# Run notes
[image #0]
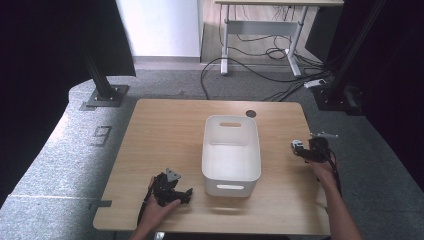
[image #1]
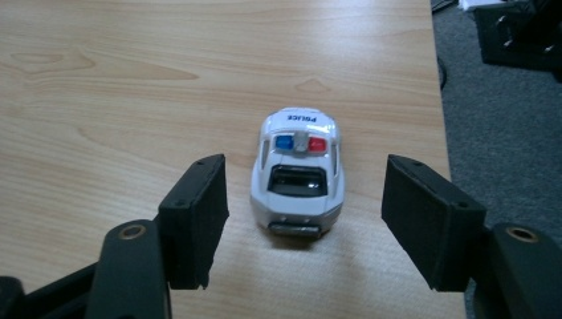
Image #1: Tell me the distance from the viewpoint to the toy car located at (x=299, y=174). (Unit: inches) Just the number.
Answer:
4.6
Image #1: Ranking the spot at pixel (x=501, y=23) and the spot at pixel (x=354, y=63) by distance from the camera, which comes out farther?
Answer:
spot at pixel (x=501, y=23)
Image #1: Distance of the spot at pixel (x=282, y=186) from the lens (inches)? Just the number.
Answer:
4.6
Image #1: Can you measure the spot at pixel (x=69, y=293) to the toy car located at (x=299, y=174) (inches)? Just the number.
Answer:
3.1
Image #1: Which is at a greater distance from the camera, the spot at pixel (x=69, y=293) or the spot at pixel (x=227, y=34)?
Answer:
spot at pixel (x=227, y=34)
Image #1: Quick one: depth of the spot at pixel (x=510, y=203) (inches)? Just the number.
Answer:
31.8
